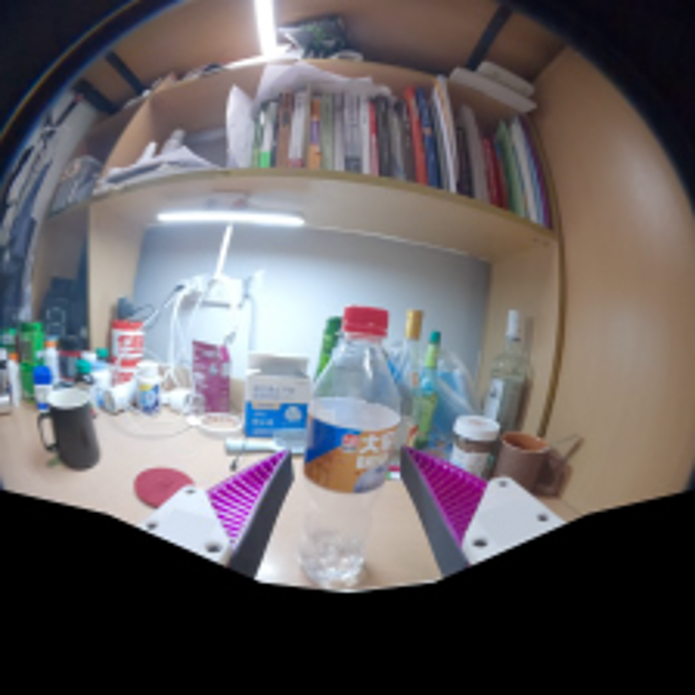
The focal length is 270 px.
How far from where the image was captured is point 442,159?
1.240ft

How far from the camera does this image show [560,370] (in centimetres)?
39.8

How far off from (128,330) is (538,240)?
0.960 metres

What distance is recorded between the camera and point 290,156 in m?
0.375

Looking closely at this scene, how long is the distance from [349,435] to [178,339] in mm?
740

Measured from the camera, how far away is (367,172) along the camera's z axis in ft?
1.312

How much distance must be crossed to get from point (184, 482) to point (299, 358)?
324 mm

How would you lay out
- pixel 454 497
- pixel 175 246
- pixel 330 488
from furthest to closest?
pixel 175 246 > pixel 330 488 > pixel 454 497

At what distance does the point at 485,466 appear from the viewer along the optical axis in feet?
1.295

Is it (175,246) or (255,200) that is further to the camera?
(175,246)

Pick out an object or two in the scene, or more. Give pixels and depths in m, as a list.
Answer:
- red cap [367, 321]: 0.152 m

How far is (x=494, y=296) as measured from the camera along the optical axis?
64.2cm

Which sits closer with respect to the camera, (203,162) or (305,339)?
(203,162)

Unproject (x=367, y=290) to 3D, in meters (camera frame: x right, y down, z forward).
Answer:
(0.053, -0.160, 0.763)

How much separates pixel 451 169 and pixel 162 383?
0.754m

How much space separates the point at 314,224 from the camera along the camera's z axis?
58.7 cm

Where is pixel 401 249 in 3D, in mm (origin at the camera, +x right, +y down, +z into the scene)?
(156, -286, 761)

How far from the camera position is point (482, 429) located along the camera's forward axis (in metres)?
0.397
